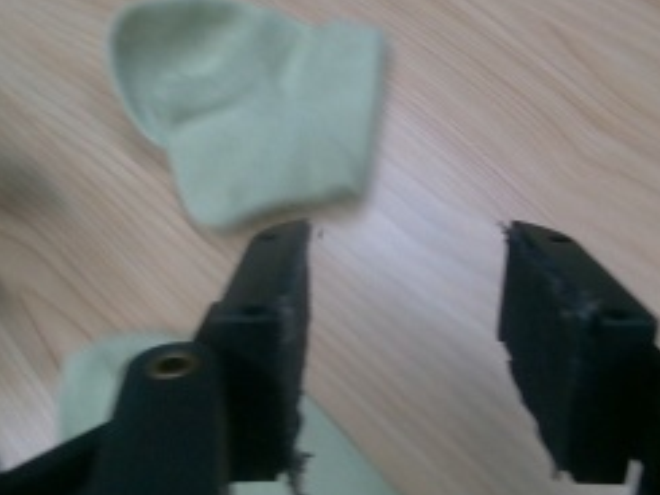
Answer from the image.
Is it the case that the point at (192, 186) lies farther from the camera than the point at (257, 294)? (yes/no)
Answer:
Yes
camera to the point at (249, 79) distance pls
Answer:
Approximately 22.3 centimeters
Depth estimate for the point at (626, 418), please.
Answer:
Approximately 7.3 centimeters
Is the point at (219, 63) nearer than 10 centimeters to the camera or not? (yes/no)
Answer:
No
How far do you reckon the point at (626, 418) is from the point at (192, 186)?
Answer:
Approximately 17.2 centimeters
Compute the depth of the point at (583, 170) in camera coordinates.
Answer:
Approximately 21.7 centimeters
